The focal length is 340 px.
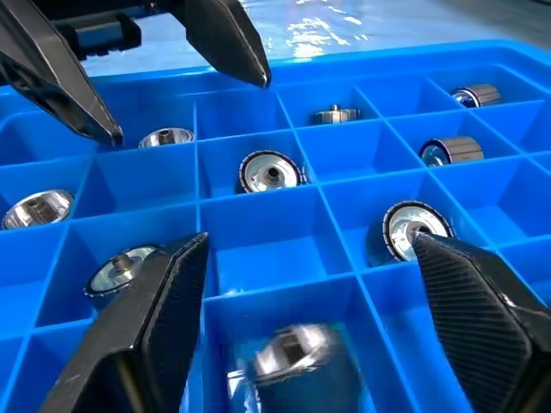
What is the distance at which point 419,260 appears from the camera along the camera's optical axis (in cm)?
9.9

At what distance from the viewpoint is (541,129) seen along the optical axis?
0.192 meters

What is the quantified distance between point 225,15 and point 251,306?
10.9cm

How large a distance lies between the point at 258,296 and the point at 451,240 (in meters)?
0.061

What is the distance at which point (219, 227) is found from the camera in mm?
156

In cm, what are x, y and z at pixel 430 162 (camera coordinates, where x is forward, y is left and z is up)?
(18.6, -8.9, 2.5)

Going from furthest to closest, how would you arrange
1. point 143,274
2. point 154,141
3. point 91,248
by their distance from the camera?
1. point 154,141
2. point 91,248
3. point 143,274

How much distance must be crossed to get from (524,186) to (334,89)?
0.116 metres

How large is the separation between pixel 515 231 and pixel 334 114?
0.115 metres

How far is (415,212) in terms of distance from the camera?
14.9 centimetres

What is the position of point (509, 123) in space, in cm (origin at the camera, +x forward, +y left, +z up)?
(19.5, -14.0, 4.9)

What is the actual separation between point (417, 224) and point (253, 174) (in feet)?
0.263

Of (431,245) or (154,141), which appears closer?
(431,245)

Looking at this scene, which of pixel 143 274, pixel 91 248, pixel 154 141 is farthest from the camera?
pixel 154 141

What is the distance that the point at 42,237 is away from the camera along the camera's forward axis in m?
0.139

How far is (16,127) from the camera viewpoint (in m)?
0.180

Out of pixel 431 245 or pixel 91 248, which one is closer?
pixel 431 245

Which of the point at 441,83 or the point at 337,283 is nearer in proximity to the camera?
the point at 337,283

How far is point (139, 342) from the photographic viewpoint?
0.059 m

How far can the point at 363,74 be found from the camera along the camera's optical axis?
0.686 feet

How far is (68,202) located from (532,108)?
25.2cm

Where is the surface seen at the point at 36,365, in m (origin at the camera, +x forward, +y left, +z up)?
(0.101, 0.070, -0.047)

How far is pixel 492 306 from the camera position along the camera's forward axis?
0.067 meters
